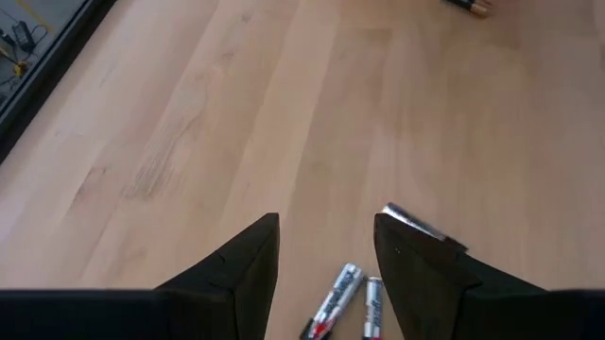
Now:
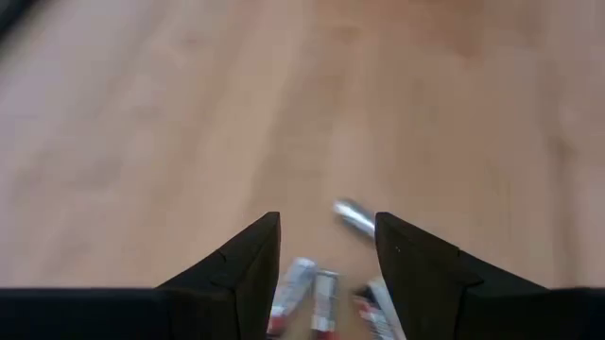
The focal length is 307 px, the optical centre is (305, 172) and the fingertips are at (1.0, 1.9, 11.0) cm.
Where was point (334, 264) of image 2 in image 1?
[378, 270]
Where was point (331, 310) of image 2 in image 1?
[375, 315]
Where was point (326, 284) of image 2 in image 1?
[371, 290]
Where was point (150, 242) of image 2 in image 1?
[199, 248]
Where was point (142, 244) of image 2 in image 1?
[191, 250]
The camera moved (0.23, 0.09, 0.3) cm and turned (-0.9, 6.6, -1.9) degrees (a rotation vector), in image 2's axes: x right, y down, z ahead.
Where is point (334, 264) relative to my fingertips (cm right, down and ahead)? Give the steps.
Same point in image 1: (378, 270)
Lens distortion: small
Corrected for the turn = (378, 270) rotated by (0.9, -6.6, 1.9) degrees = (338, 265)
Shift in x = 338 − 334 = 4 px, too small to triangulate
Depth ≈ 18.0 cm
Right of the camera = (x − centre x) × depth / focal length = (334 − 305) × 18.0 / 307 = 1.7 cm
Down from the camera = (y − centre y) × depth / focal length = (264 − 172) × 18.0 / 307 = 5.4 cm
From the fingertips = (right, down, depth) − fingertips = (1.7, 5.4, 18.0) − (1.0, 1.9, 11.0) = (0.7, 3.5, 7.0) cm
If I closed now, would that point be between the fingertips? no
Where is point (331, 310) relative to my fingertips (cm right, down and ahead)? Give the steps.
Same point in image 1: (375, 315)
Lens distortion: small
Corrected for the turn = (375, 315) rotated by (0.9, -6.6, 1.9) degrees = (334, 308)
Shift in x = 334 − 331 = 3 px, too small to triangulate
Depth ≈ 16.9 cm
Right of the camera = (x − centre x) × depth / focal length = (331 − 305) × 16.9 / 307 = 1.4 cm
Down from the camera = (y − centre y) × depth / focal length = (310 − 172) × 16.9 / 307 = 7.6 cm
From the fingertips = (right, down, depth) − fingertips = (1.4, 7.6, 16.9) − (1.0, 1.9, 11.0) = (0.4, 5.7, 5.9) cm
If I closed now, would that point be between the fingertips? no
